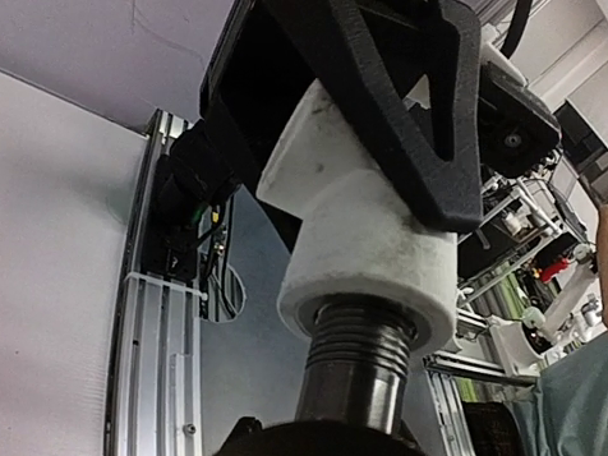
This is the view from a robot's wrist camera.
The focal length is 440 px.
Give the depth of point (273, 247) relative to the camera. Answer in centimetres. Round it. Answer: Around 66 centimetres.
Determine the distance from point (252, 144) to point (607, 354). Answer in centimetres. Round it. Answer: It comes to 99 centimetres.
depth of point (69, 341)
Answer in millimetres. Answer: The camera is 384 millimetres from point (69, 341).
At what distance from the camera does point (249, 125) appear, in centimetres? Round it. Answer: I'd say 13 centimetres.
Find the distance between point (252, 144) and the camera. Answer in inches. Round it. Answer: I'd estimate 5 inches.
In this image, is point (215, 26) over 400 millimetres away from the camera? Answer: Yes
